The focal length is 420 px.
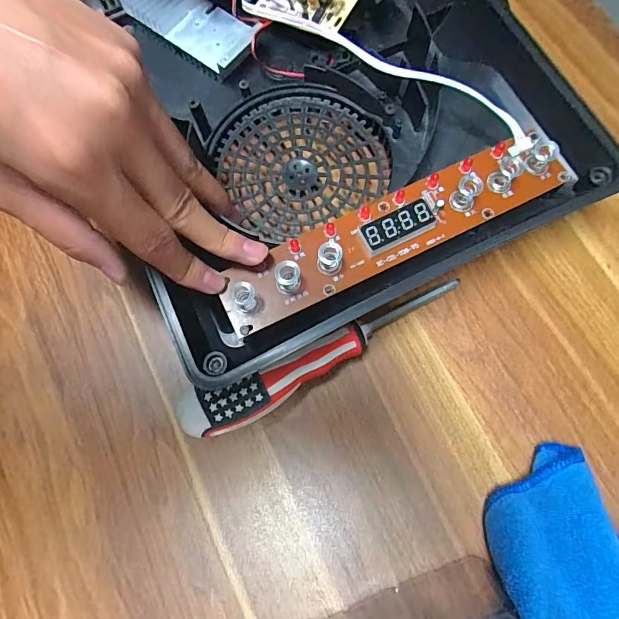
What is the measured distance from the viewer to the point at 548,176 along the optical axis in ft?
0.781

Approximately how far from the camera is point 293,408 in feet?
0.842

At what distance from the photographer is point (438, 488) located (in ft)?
0.799

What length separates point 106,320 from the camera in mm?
273

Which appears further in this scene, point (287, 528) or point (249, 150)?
point (249, 150)

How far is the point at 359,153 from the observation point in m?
0.288

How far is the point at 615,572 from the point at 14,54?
1.074 feet

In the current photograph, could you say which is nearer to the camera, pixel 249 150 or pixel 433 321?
pixel 433 321

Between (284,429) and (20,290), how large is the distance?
20.1 centimetres

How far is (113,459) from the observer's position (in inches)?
9.90

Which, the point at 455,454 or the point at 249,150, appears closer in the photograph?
the point at 455,454

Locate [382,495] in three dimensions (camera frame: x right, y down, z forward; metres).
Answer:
(0.042, 0.108, 0.243)

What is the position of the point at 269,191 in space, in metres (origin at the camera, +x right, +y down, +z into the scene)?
(-0.027, -0.079, 0.281)

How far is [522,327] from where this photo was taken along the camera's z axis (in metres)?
0.267

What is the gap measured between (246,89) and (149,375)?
0.670 ft

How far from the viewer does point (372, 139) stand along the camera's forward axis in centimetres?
28.8

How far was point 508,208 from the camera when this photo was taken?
23.5cm

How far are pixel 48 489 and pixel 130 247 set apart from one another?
0.546 feet

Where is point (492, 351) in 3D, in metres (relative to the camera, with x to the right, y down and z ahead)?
(0.115, 0.027, 0.263)

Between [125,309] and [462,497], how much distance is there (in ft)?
0.784

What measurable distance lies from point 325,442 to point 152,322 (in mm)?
135
